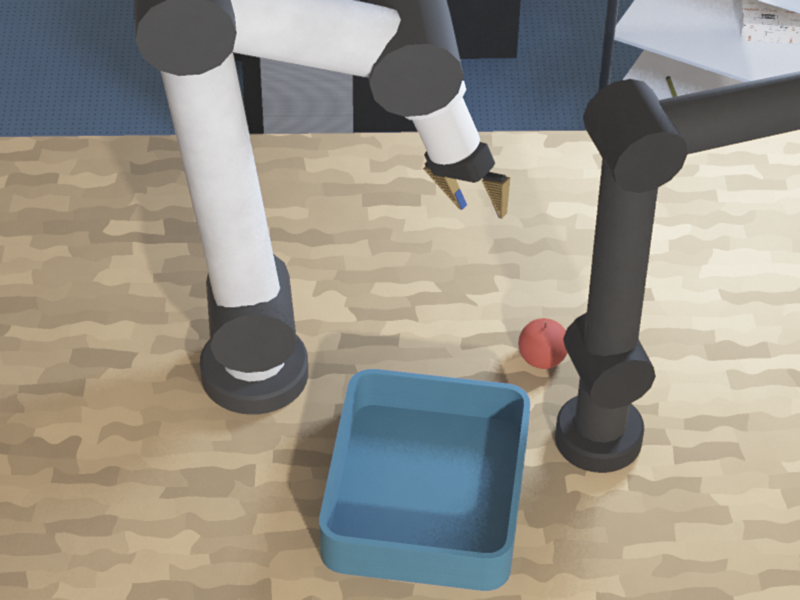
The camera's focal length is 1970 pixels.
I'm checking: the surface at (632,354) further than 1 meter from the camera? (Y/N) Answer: Y.
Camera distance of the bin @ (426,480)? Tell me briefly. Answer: Approximately 2.4 meters.
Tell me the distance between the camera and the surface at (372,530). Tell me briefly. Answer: Approximately 2.3 meters.
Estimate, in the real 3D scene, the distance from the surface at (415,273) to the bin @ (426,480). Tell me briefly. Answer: 0.4 meters
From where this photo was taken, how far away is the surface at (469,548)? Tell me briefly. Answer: About 2.3 meters from the camera.
